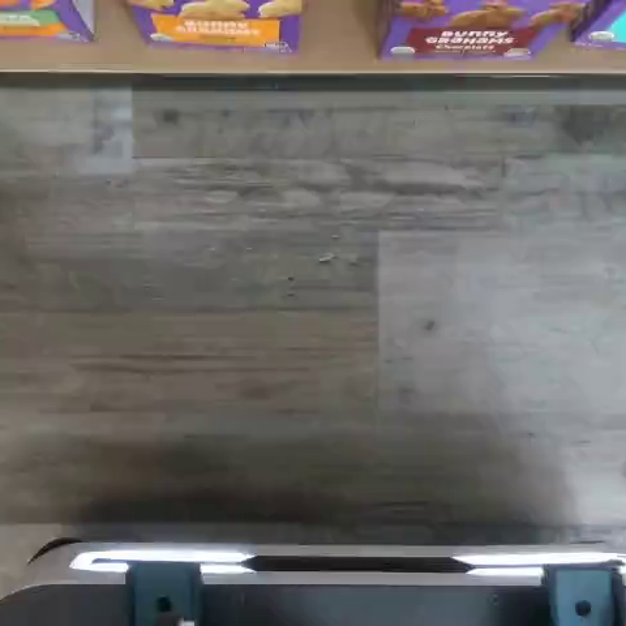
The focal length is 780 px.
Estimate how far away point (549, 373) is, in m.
0.789
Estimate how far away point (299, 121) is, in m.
0.794
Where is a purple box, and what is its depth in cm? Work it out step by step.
Position in the image: (245, 25)
Edge pixels: (138, 26), (299, 26)
Span in pixels = 299 - 138 = 161 px
Actual span ≈ 13.7 cm
Depth = focal length × actual span / span in pixels = 780 × 13.7 / 161 = 66.4 cm
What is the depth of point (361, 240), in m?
0.793
